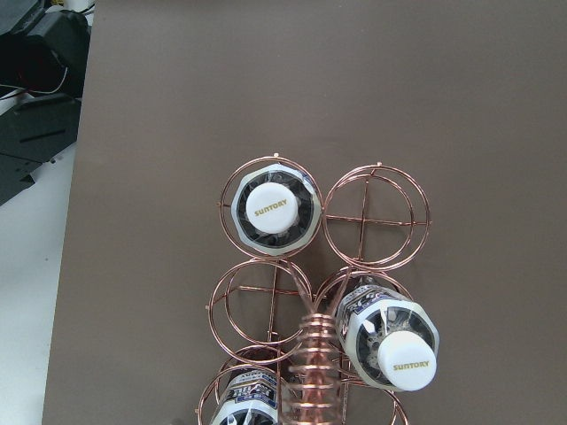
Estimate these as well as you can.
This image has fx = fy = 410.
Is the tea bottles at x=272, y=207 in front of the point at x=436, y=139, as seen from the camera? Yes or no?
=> Yes.
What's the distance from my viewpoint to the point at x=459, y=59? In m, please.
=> 0.447 m.
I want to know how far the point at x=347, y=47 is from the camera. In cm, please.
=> 45.8 cm.
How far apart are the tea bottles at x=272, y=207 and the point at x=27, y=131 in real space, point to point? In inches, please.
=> 15.0 in.
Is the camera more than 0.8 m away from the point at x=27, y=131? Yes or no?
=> No.
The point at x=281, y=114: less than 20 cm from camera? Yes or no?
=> No.
